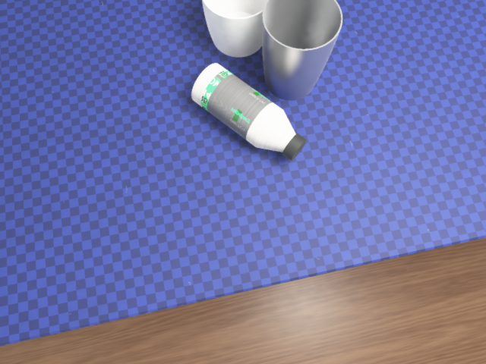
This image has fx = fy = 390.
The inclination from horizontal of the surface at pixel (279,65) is 87 degrees.
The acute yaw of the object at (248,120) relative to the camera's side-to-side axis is 39 degrees.
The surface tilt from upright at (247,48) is 8 degrees.
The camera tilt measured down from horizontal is 72 degrees.
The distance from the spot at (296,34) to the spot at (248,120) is 13 centimeters.
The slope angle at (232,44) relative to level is 84 degrees.
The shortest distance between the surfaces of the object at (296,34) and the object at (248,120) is 2 centimeters.
